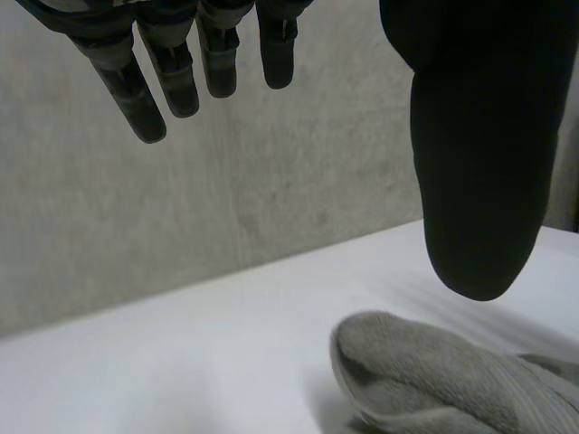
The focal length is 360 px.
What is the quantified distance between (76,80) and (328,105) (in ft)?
1.605

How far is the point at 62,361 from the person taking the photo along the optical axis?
1.779 ft

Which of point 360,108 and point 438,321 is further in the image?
point 360,108

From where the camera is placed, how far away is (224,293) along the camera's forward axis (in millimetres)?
692

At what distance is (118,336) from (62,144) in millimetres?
344

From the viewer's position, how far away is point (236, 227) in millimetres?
767

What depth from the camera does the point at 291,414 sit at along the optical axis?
1.252ft

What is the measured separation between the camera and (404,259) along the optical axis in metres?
0.726

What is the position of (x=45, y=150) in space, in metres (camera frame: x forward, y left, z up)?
(0.602, 0.418, 0.119)

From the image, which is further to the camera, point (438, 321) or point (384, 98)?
point (384, 98)

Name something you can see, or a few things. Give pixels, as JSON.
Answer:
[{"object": "towel", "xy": [434, 379]}]

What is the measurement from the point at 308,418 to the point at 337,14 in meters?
0.757

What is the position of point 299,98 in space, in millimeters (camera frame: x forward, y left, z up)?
(762, -20, 262)

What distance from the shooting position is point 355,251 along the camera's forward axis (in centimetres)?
80.8

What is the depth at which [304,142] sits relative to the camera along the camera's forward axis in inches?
30.99

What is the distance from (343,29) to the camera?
76.6 centimetres

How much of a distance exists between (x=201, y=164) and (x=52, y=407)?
0.455 metres

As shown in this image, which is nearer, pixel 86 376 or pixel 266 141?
pixel 86 376
